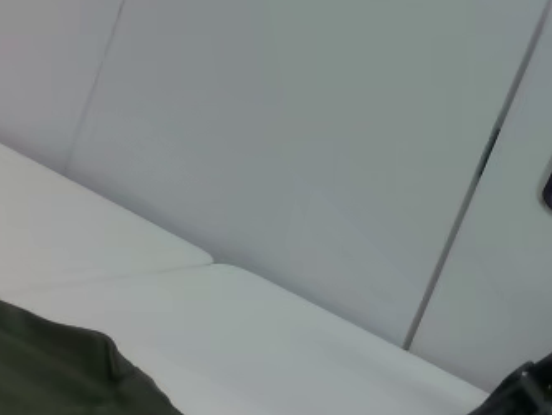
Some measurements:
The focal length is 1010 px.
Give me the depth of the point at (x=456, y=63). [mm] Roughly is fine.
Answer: 840
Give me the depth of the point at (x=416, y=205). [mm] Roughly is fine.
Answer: 859
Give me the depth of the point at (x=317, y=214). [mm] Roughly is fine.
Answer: 899
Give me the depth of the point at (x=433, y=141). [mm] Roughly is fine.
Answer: 851
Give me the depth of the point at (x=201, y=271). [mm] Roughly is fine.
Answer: 860
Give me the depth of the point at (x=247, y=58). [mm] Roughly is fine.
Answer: 924
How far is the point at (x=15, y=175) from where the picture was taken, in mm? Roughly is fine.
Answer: 926
